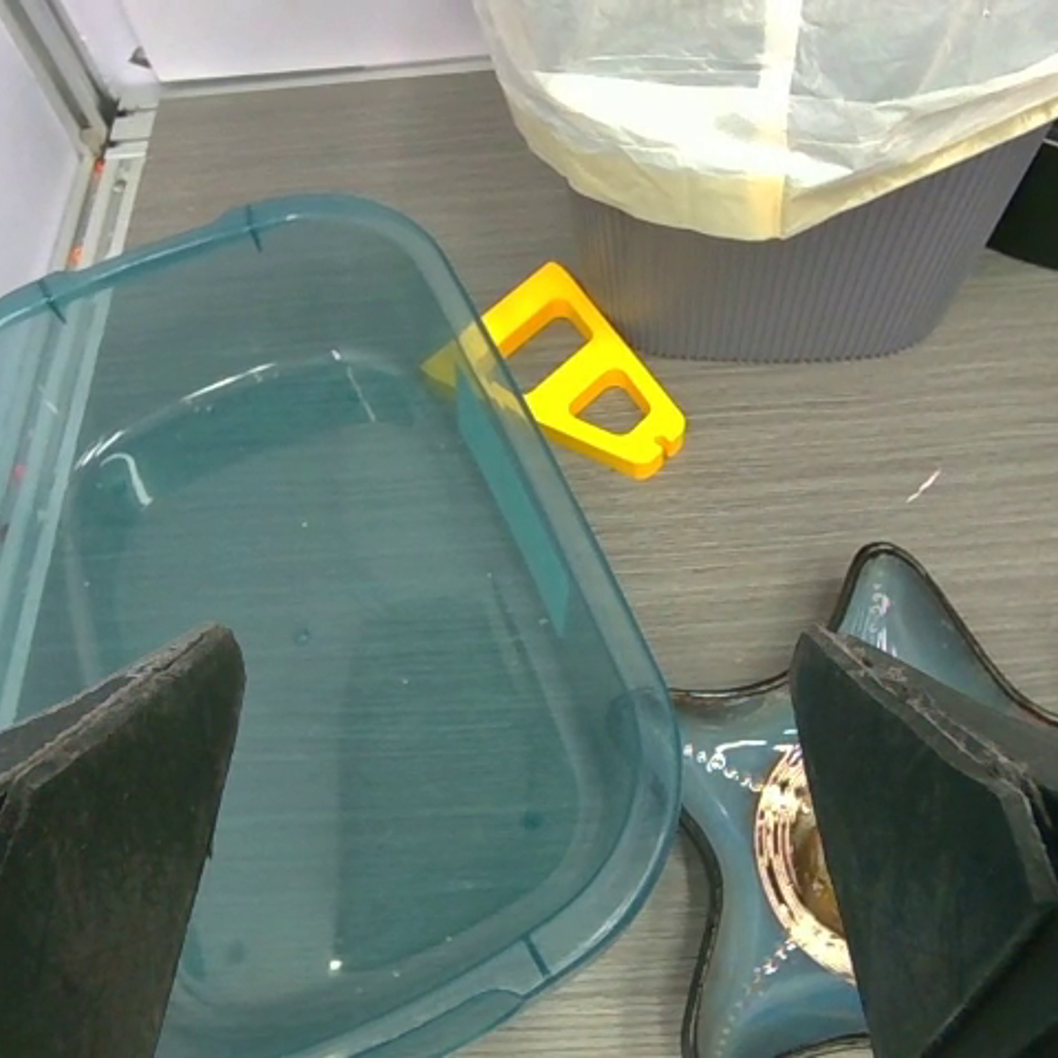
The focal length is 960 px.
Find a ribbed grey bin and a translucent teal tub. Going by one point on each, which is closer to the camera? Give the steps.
Ribbed grey bin: pixel (838, 292), depth ≈ 43.7 cm
Translucent teal tub: pixel (188, 457), depth ≈ 48.9 cm
Compare the depths: 43.7 < 48.9
Closer to the camera: ribbed grey bin
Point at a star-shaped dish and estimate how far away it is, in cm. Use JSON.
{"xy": [772, 1008], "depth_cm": 33.4}
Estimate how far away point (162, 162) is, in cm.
59.8
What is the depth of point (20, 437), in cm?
45.7
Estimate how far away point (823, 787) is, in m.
0.135
